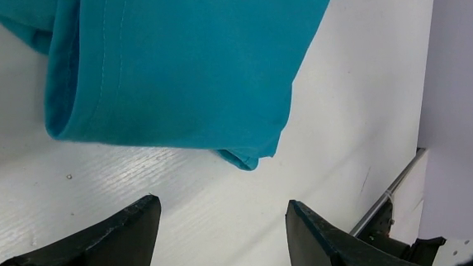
### Looking at this frame, should the TCP go left to align with the teal cloth at 169,57? Yes or no?
yes

### How far does the arm still need to advance before the fingertips are even with the teal cloth at 169,57?
0.069 meters

